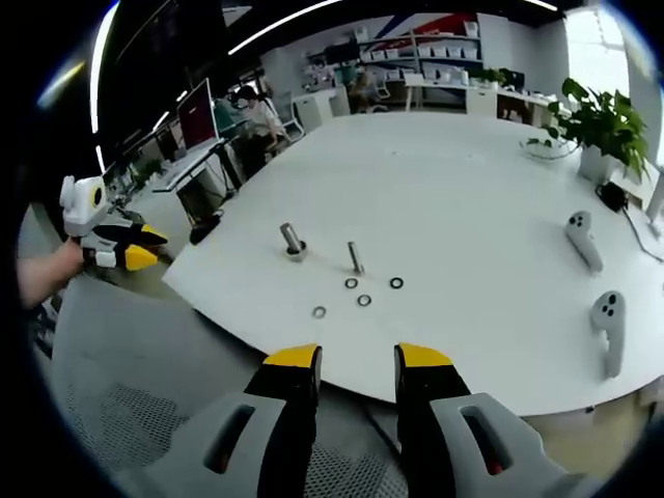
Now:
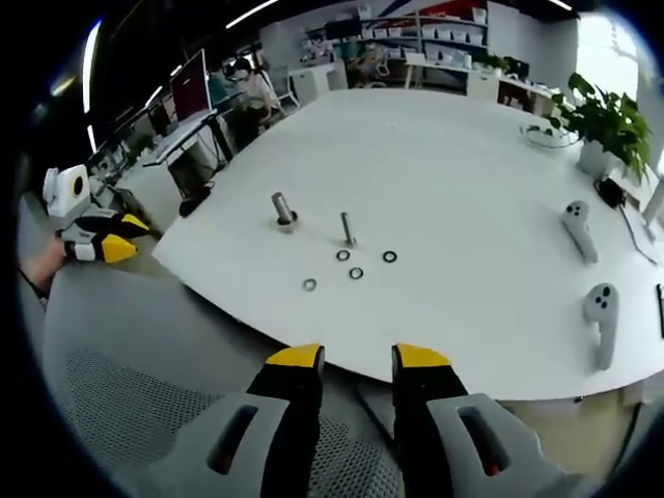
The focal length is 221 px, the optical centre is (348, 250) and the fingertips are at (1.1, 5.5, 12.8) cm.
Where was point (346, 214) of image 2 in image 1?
[352, 243]
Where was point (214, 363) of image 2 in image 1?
[226, 386]
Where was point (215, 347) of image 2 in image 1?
[227, 370]
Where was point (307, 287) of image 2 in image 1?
[317, 315]
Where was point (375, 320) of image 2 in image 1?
[383, 344]
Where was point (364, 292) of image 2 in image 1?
[372, 318]
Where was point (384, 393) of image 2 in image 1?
[392, 413]
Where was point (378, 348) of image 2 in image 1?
[384, 369]
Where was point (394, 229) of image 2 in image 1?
[400, 255]
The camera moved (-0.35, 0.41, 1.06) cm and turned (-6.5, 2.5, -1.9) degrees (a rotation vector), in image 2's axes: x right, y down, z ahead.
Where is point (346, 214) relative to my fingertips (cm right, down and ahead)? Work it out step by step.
Match in image 1: (352, 243)
Lens distortion: small
Without the rotation = (352, 243) rotated by (6.5, -2.5, 1.9) degrees = (343, 218)
Parallax in y = 218 - 214 = 4 px, too small to triangulate
Estimated depth ~ 26.7 cm
Right of the camera ~ -0.4 cm
Down from the camera ~ -4.4 cm
From the fingertips = (right, down, depth) - fingertips = (-0.4, -4.4, 26.7) - (1.1, 5.5, 12.8) = (-1.5, -9.9, 13.9) cm
Between the fingers? no
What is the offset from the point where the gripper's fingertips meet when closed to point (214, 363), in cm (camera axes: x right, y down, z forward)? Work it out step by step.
Match in image 1: (226, 386)
Lens distortion: too large to triangulate
Estimated depth ~ 23.3 cm
Right of the camera ~ -18.6 cm
Down from the camera ~ 15.7 cm
From the fingertips = (right, down, depth) - fingertips = (-18.6, 15.7, 23.3) - (1.1, 5.5, 12.8) = (-19.7, 10.2, 10.5) cm
Between the fingers? no
